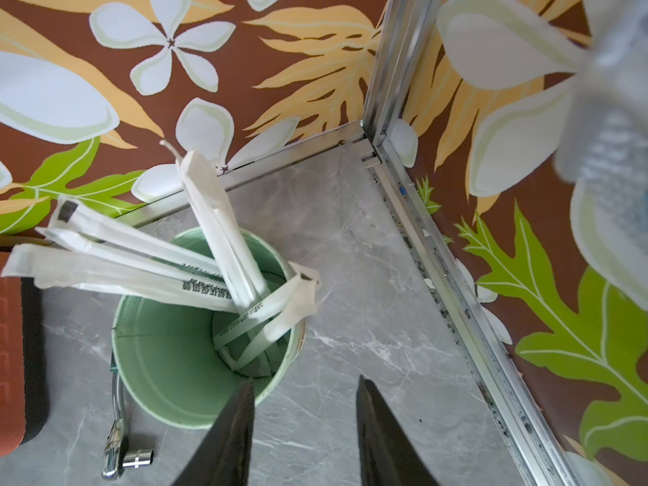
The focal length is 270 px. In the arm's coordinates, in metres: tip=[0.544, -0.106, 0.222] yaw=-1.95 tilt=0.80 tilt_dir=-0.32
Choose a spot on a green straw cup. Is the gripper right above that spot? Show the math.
Green straw cup: pixel (179, 380)
Where the gripper would land: (311, 362)
Error right in the image: about -0.087 m
Error up in the image: about -0.006 m
Image right, in the arm's axes = (cos(yaw), sin(yaw)) = (cos(-1.95), sin(-1.95)) = (-0.370, -0.929)
Image up, in the arm's axes = (-sin(yaw), cos(yaw)) = (0.929, -0.370)
Move = error right * image right + error up * image up = -0.087 * (-0.370, -0.929) + (-0.006) * (0.929, -0.370) = (0.027, 0.083) m
Target = tip + move = (0.544, -0.106) + (0.027, 0.083) = (0.571, -0.023) m
Length of the move = sqrt(0.027^2 + 0.083^2) = 0.087 m
Lined up (within 0.02 m)? 0.087 >= 0.02, so no
